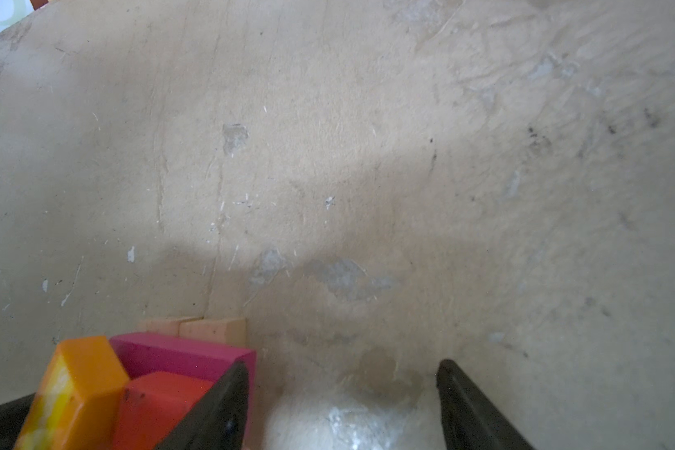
From the fingertips, how far forward (along the gripper axis) is the magenta block @ (147, 352) (metres)? Answer in JSON.
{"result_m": 0.012}
In this image, how far are the gripper's fingertips from the orange block @ (68, 426) (metres)? Answer in JSON.
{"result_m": 0.081}
quick check: the magenta block @ (147, 352) left or right of the tool tip
Answer in JSON.
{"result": "left"}
What about the red block @ (160, 395), within 0.1 meters of the jaw tips? Answer in JSON.
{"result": true}
